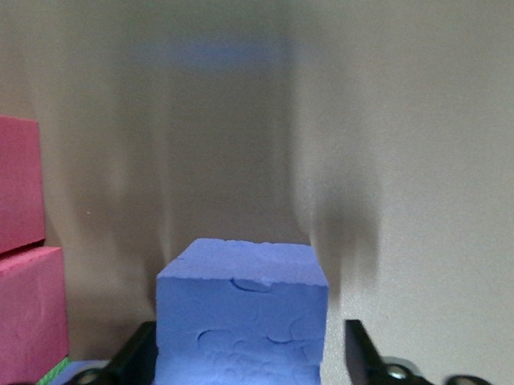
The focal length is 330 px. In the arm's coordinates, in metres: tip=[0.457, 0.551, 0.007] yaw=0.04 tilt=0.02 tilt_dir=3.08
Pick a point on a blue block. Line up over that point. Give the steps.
Blue block: at (243, 324)
Spot straight below the gripper: (253, 325)
Offset right in the picture ≈ 0.000 m
Offset up in the picture ≈ 0.024 m
Picture right, in the arm's axes = (cos(yaw), sin(yaw)) = (cos(0.04), sin(0.04)) = (0.999, 0.040)
Picture up, in the arm's axes = (-sin(yaw), cos(yaw)) = (-0.040, 0.999)
Move = offset right × picture right + offset up × picture up = 0.000 × (0.999, 0.040) + 0.024 × (-0.040, 0.999) = (-0.001, 0.024) m
Target = tip + move = (0.457, 0.551) + (-0.001, 0.024) = (0.456, 0.575) m
Length of the move = √((-0.001)² + 0.024²) = 0.024 m
Already lined up (within 0.02 m)? 0.024 ≥ 0.02, so no
